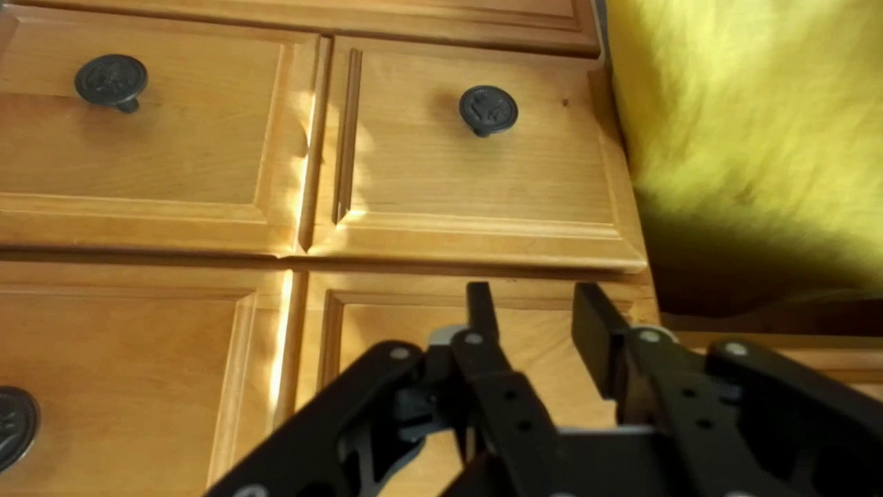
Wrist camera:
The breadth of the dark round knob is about 0.030 meters.
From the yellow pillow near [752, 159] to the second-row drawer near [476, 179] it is 0.144 meters.
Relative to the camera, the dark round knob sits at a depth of 0.261 meters.
